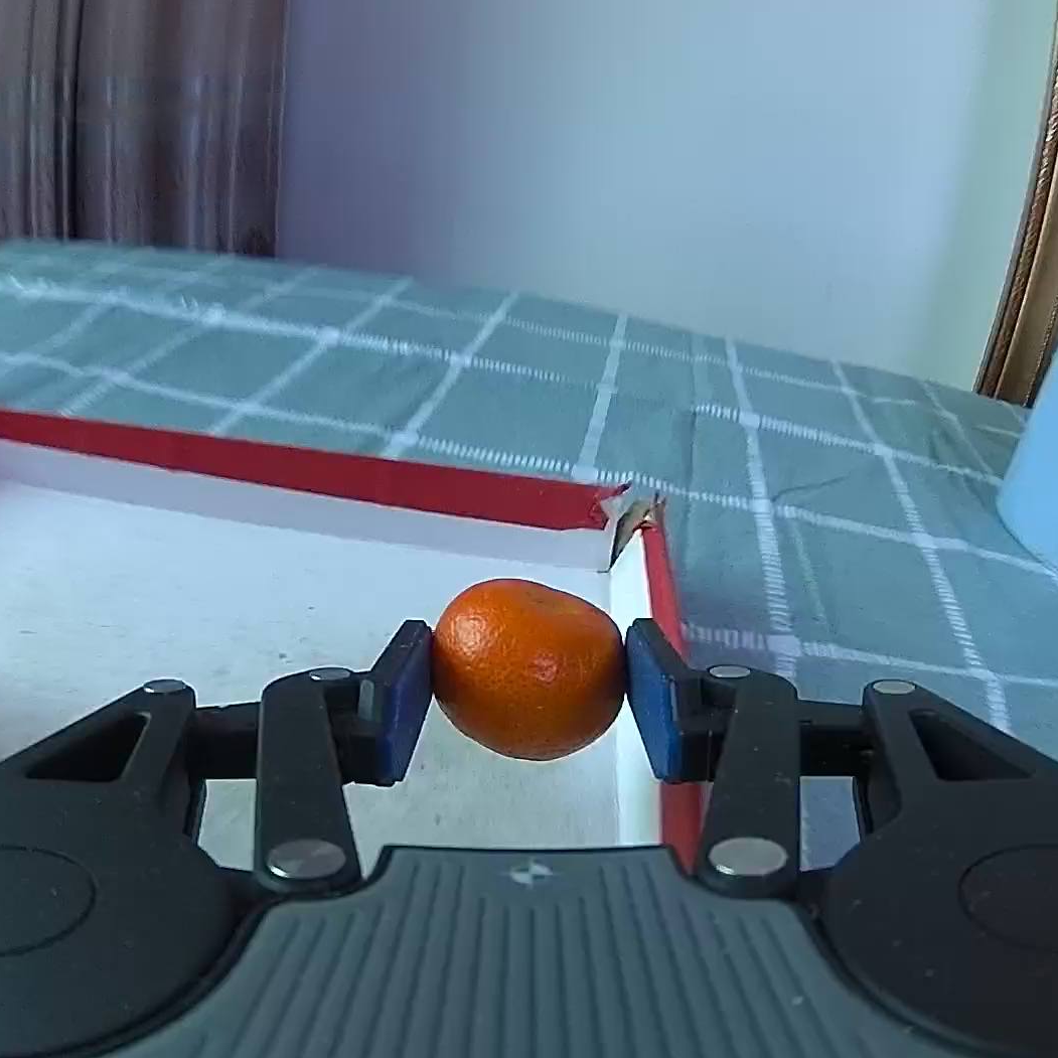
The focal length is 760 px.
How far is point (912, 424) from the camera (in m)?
0.488
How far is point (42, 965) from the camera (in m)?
0.037
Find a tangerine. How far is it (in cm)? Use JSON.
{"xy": [527, 665], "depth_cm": 12.4}
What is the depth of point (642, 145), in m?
1.004
